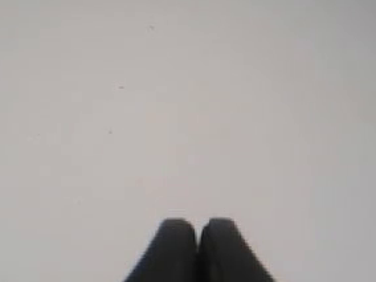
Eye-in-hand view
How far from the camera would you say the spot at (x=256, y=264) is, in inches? 3.9 inches
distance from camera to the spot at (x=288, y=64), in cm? 54.2 centimetres
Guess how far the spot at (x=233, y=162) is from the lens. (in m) 0.432 metres
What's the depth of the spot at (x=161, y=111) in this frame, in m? 0.480 metres
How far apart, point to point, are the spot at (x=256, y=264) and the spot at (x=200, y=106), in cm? 39.0 centimetres
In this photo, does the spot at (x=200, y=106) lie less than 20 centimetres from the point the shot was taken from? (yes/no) no
